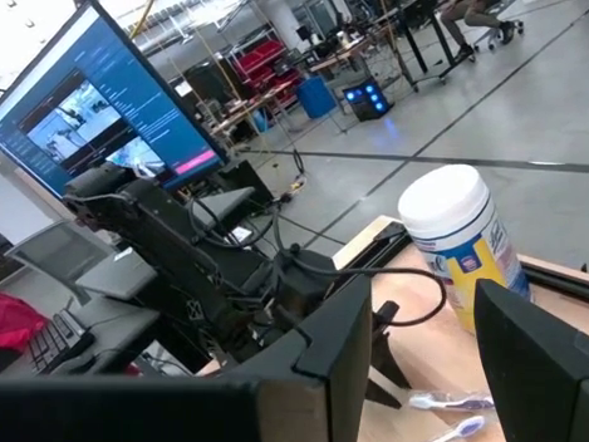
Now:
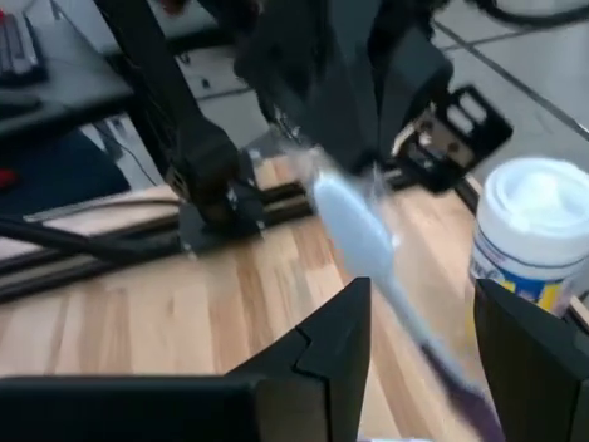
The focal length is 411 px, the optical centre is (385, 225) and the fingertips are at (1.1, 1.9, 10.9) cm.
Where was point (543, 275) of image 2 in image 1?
[464, 237]
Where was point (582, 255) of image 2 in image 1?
[479, 207]
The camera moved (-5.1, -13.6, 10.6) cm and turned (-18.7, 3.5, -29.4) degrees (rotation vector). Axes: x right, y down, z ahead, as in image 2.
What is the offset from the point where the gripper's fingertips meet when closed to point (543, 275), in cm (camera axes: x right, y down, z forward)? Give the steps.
Same point in image 1: (464, 237)
Lens distortion: small
With the camera's turn undone = (464, 237) rotated by (18.7, -3.5, 29.4) degrees = (459, 138)
Disparity in y = 138 - 275 = -137 px
Pixels from centre = 138 - 225 = -87 px
Depth = (focal length × move down - pixels from centre × move ahead) / disparity = (411 × (-13.6) - (-87) × 10.6) / (-137) = (-5589.6 - (-922.2)) / (-137) = -4667.4 / (-137) = 34.1 cm
Right of the camera = (x - centre x) × depth / focal length = (543 - 385) × 34.1 / 411 = 13.1 cm
Down from the camera = (y - centre y) × depth / focal length = (275 - 225) × 34.1 / 411 = 4.1 cm
From the fingertips = (right, down, depth) - fingertips = (13.1, 4.1, 34.1) - (1.1, 1.9, 10.9) = (12.0, 2.2, 23.2) cm
If I closed now, would that point be between the fingertips? no
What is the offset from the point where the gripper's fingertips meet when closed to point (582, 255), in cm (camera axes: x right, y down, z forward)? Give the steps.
Same point in image 1: (479, 207)
Lens distortion: small
With the camera's turn undone = (479, 207) rotated by (18.7, -3.5, 29.4) degrees = (489, 119)
Disparity in y = 119 - 255 = -136 px
Pixels from centre = 119 - 225 = -106 px
Depth = (focal length × move down - pixels from centre × move ahead) / disparity = (411 × (-13.6) - (-106) × 10.6) / (-136) = (-5589.6 - (-1123.6)) / (-136) = -4466 / (-136) = 32.8 cm
Right of the camera = (x - centre x) × depth / focal length = (582 - 385) × 32.8 / 411 = 15.7 cm
Down from the camera = (y - centre y) × depth / focal length = (255 - 225) × 32.8 / 411 = 2.4 cm
From the fingertips = (right, down, depth) - fingertips = (15.7, 2.4, 32.8) - (1.1, 1.9, 10.9) = (14.6, 0.5, 21.9) cm
If I closed now, would that point be between the fingertips? no
